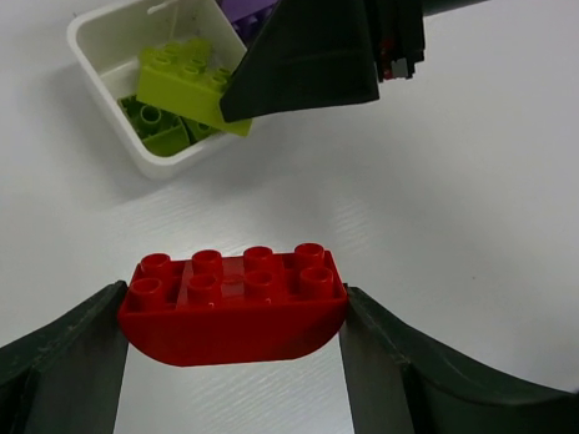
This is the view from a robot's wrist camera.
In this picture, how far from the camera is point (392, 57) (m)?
0.233 m
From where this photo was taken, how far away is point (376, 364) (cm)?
10.1 cm
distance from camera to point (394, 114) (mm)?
410 mm
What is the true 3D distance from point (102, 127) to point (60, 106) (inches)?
1.2 in
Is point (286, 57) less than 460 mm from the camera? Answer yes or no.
Yes
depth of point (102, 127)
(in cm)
31.7 cm
